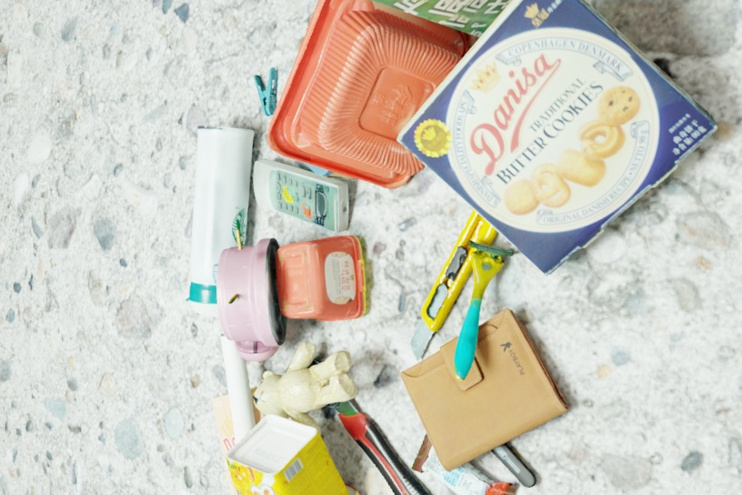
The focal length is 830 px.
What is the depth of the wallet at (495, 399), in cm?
77.7
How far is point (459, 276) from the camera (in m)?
0.803
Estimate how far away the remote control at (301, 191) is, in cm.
92.9
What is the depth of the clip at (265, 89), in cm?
97.1
